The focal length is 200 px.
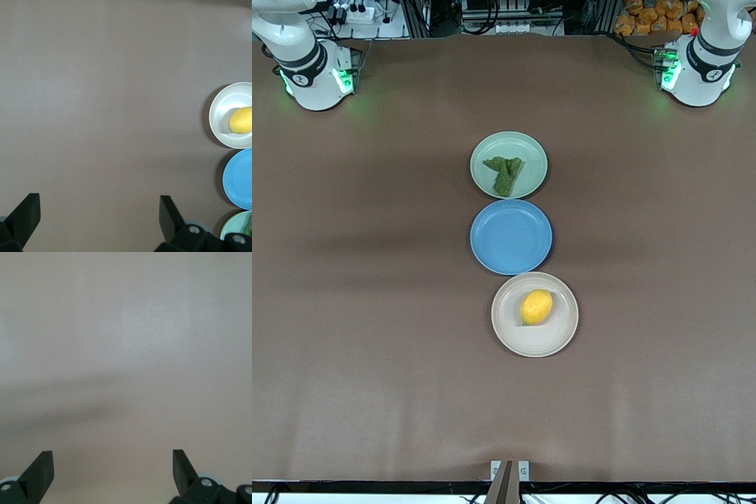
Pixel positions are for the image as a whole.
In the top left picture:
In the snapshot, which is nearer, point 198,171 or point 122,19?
point 122,19

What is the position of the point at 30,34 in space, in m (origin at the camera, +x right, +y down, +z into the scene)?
(-0.287, -0.275, 0.595)

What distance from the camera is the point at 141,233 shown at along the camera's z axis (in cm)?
64.9

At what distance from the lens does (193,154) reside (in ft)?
2.111

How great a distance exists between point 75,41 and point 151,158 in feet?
1.391

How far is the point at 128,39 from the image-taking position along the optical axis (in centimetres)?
61.2

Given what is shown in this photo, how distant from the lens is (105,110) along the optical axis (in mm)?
620

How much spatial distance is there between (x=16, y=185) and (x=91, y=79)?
0.413 m

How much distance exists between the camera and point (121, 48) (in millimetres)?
612

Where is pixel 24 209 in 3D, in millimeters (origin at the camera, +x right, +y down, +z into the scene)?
(-63, 52, 120)

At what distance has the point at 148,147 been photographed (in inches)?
24.96

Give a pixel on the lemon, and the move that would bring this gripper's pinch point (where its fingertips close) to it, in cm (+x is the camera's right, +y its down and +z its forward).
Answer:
(243, 120), offset (34.9, -7.9, 42.4)

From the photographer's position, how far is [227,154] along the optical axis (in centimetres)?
64.9

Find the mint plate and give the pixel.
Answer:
[230,231]

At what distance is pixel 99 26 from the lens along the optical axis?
0.605 meters

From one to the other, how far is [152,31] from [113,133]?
0.327m

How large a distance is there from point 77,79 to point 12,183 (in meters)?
0.386
